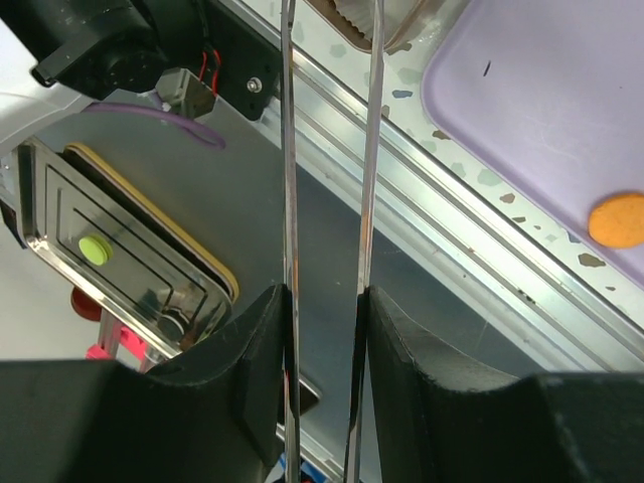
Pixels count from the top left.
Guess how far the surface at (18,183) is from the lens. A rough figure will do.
About 53 centimetres.
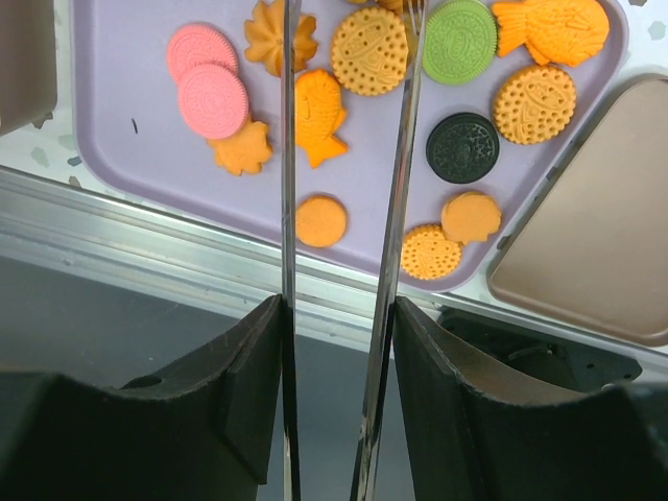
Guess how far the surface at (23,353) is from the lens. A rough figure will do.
About 43 centimetres.
